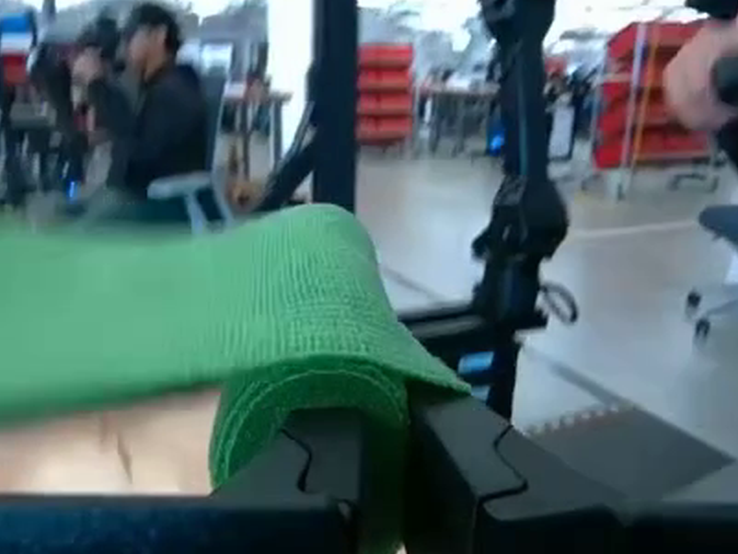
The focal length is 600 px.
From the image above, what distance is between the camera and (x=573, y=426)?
1863 millimetres

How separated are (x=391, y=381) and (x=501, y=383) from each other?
64.9 cm

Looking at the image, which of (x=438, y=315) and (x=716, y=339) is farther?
(x=716, y=339)

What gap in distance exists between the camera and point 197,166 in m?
2.185

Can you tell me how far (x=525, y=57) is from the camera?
640 mm

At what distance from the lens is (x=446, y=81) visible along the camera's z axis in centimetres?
559.1

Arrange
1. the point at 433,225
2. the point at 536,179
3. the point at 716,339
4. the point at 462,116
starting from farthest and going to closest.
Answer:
the point at 462,116
the point at 433,225
the point at 716,339
the point at 536,179

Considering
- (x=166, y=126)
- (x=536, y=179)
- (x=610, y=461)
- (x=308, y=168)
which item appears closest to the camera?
(x=308, y=168)

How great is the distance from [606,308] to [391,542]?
119.53 inches

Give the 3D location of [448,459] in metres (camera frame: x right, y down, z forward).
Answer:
(0.009, 0.020, 0.068)

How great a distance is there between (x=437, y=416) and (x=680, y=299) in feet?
10.934

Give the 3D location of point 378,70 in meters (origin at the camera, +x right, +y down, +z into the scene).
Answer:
(0.072, -1.865, 5.416)

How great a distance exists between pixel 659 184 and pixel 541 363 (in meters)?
3.923

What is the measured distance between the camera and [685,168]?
543.7 centimetres

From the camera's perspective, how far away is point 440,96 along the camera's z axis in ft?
18.436

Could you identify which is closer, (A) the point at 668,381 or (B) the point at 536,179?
(B) the point at 536,179

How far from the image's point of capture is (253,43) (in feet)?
14.460

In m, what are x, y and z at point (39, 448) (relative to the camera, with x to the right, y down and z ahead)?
(-0.267, 0.139, 0.458)

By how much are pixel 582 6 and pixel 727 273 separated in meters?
2.855

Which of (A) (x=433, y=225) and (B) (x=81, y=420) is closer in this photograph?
(B) (x=81, y=420)

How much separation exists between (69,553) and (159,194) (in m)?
2.202

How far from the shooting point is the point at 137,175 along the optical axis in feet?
6.798

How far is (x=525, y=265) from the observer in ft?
2.302
